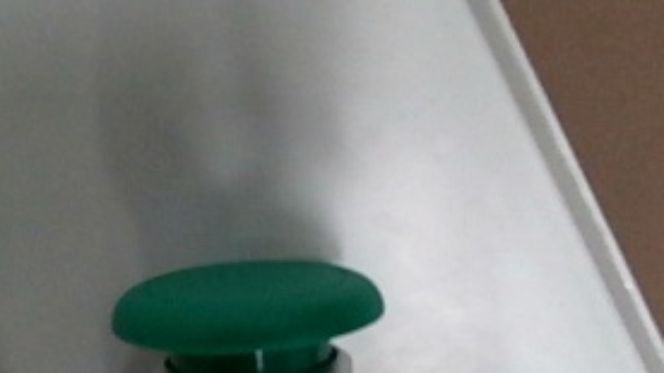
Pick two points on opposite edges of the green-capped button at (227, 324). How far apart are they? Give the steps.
True span ≈ 3.5 cm
Opposite edges: (114, 324), (364, 324)
Span in pixels = 364 - 114 = 250 px
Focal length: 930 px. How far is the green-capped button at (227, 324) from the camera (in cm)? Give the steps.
Distance from the camera = focal length × true span / span in pixels = 930 × 3.5 / 250 = 13.0 cm
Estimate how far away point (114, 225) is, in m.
0.149
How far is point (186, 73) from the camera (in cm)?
14.8
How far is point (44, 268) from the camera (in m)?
0.149
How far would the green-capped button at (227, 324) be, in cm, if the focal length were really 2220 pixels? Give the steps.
Distance from the camera = focal length × true span / span in pixels = 2220 × 3.5 / 250 = 31.1 cm
